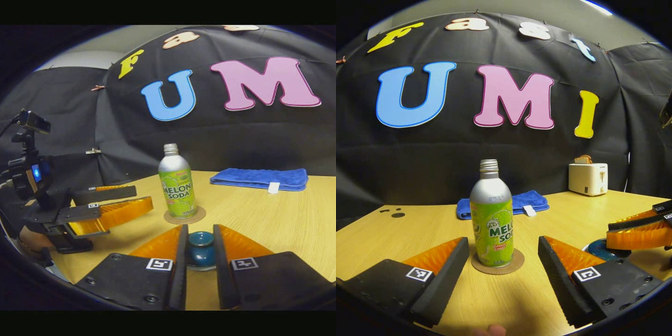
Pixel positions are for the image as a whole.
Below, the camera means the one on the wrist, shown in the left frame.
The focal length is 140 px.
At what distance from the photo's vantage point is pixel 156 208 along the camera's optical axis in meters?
0.38

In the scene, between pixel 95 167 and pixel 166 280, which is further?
pixel 95 167

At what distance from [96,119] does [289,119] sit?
96.7 centimetres

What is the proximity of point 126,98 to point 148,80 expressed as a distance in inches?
7.47

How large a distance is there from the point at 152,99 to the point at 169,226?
67.4 cm

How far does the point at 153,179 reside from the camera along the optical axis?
2.587ft

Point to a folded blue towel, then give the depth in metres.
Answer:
[259, 179], 0.392 metres

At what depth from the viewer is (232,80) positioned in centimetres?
37.3

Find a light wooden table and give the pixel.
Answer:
[320,223]

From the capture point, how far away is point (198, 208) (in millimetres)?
332

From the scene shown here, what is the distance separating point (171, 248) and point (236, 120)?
0.52m

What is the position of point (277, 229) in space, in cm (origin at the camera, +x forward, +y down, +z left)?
(16.2, 11.9, -18.2)

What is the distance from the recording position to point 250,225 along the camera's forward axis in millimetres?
206

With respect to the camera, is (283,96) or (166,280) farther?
(283,96)

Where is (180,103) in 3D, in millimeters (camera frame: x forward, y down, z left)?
(573, -336, -40)

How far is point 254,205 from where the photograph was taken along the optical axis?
10.77 inches

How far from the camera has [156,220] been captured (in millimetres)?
308

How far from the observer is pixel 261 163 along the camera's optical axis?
18.40 inches

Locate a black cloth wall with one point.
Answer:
(254, 135)

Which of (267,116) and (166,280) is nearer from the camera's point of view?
(166,280)
